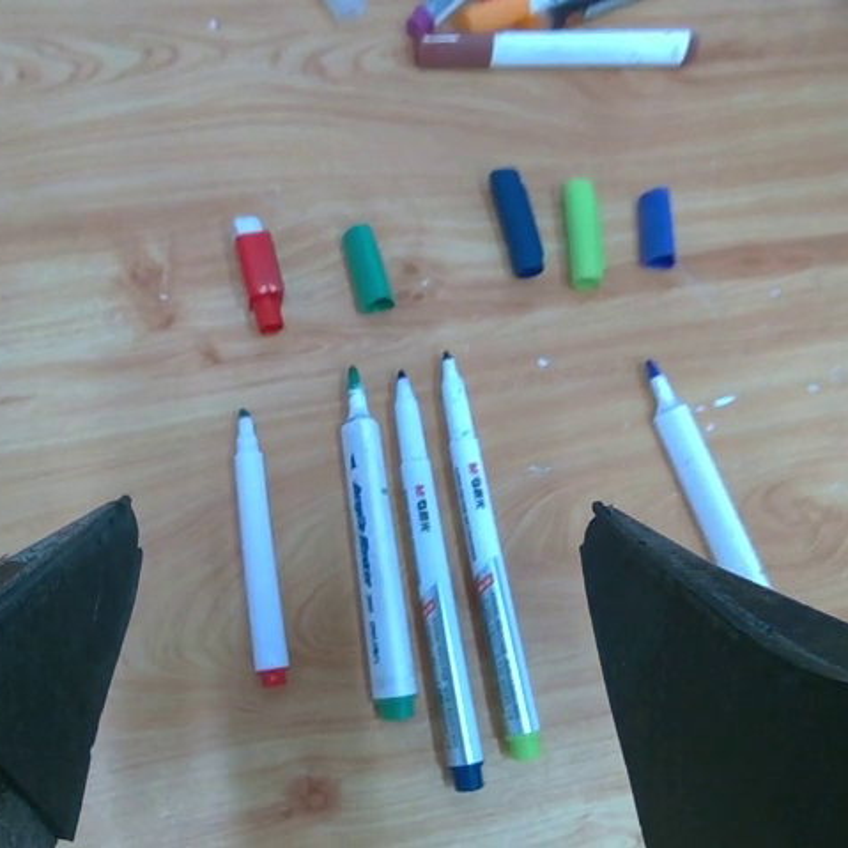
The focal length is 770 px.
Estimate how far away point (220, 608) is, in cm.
23.4
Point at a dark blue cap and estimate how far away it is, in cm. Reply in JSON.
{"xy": [508, 193], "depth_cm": 28.3}
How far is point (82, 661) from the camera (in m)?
0.119
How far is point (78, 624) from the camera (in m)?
0.117
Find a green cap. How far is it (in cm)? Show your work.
Position in the image: (363, 255)
Opposite edges: (355, 227), (377, 311)
Apparent size = √((377 − 355)² + (311 − 227)²) = 87 px
Actual size ≈ 3.1 cm
Distance from the camera = focal length × actual size / apparent size = 770 × 3.1 / 87 = 27.4 cm
